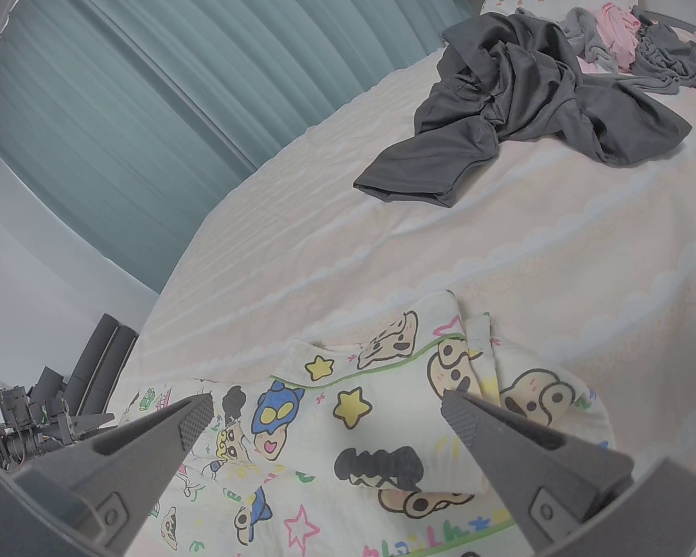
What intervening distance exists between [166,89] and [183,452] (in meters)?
1.673

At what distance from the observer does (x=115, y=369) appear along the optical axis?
4.338 ft

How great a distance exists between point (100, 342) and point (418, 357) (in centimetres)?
235.4

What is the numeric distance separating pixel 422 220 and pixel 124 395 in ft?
2.516

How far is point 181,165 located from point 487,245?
171.3 cm

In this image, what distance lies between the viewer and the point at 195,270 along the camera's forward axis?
644 mm

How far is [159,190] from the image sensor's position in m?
1.319

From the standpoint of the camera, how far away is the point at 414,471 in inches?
3.57

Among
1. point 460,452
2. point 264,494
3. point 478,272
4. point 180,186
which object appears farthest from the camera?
point 180,186

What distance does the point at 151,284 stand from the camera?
1889mm

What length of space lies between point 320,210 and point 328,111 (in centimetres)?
111.4

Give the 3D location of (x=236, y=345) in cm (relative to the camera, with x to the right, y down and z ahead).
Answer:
(-13.9, 8.6, 28.4)

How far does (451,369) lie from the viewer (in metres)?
0.112

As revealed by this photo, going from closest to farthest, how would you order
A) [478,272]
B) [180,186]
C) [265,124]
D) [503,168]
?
[478,272], [503,168], [265,124], [180,186]

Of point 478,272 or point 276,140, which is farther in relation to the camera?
point 276,140

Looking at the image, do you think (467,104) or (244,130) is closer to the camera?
(467,104)

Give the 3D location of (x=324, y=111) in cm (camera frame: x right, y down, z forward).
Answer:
(-11.0, -90.5, 115.3)

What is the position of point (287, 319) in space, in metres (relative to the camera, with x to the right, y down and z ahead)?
(-0.065, 0.044, 0.259)

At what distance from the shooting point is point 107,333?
1.389m

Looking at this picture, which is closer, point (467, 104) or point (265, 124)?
point (467, 104)

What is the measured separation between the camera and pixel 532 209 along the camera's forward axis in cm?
16.6

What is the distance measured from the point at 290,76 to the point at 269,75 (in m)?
0.106

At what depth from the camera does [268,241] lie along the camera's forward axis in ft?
1.398
